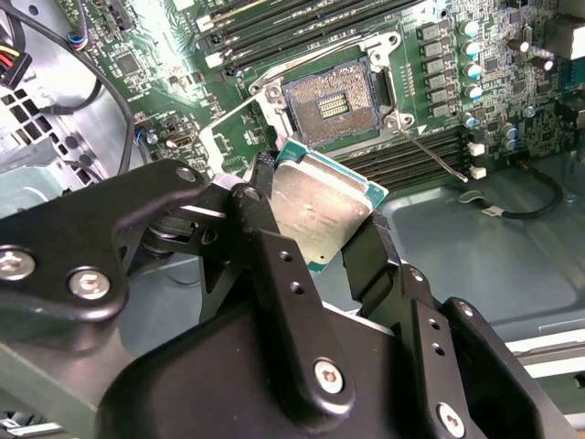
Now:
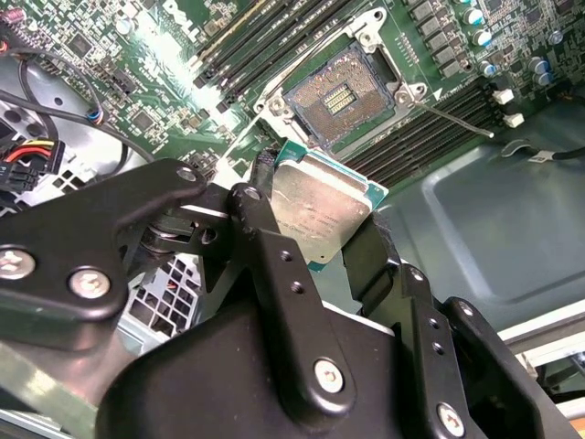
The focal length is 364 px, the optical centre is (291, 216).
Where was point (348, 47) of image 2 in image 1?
[357, 59]
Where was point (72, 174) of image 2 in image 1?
[26, 95]
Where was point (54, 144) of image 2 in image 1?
[19, 55]
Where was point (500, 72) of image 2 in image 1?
[478, 127]
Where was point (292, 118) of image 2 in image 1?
[284, 110]
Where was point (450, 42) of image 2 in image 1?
[446, 86]
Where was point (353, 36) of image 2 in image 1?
[365, 50]
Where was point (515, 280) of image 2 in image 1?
hidden
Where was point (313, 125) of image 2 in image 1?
[301, 123]
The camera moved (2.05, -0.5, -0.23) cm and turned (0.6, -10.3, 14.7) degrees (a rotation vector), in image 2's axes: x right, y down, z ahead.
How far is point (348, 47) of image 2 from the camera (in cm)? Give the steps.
Match in image 1: (357, 59)
Lens distortion: small
Corrected for the turn = (357, 59) rotated by (-0.6, 10.3, -14.7) degrees = (382, 37)
Parallax in x = 382 - 348 = 34 px
Pixels from centre = 382 - 291 = 91 px
Depth = (focal length * move right - pixels from centre * move ahead) / parallax = (364 * 2.05 - 91 * (-0.23)) / 34 = (746.2 - (-20.93)) / 34 = 767.13 / 34 = 22.6 cm
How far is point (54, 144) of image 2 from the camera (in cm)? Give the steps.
Match in image 1: (19, 55)
Lens distortion: small
Corrected for the turn = (19, 55) rotated by (-0.6, 10.3, -14.7) degrees = (84, 135)
Parallax in x = 84 - 54 = 30 px
Pixels from centre = 84 - 291 = -207 px
Depth = (focal length * move right - pixels from centre * move ahead) / parallax = (364 * 2.05 - (-207) * (-0.23)) / 30 = (746.2 - 47.61) / 30 = 698.59 / 30 = 23.3 cm
